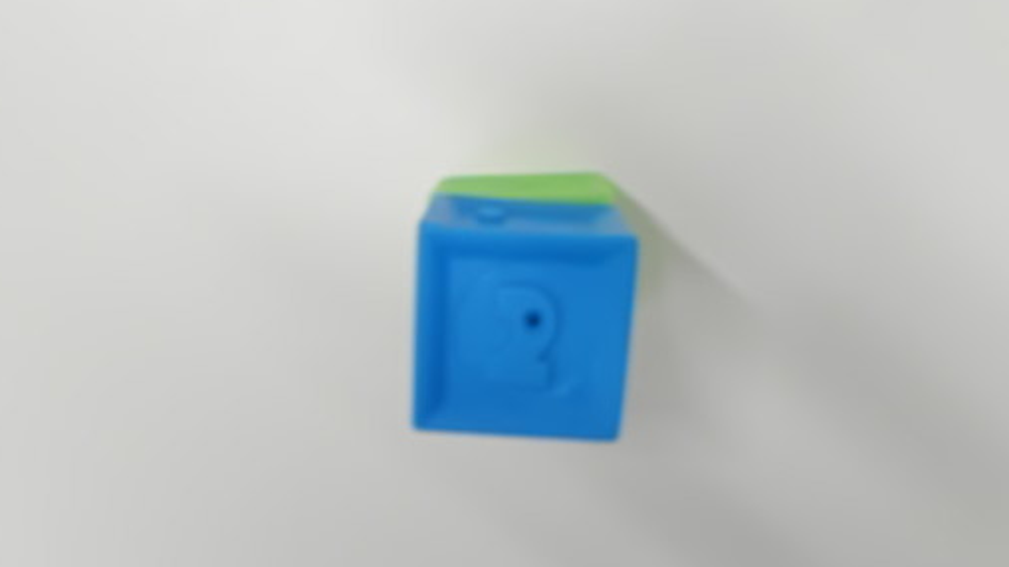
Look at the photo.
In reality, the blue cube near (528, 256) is 5.1 cm wide.
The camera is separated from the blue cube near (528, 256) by 23.9 cm.
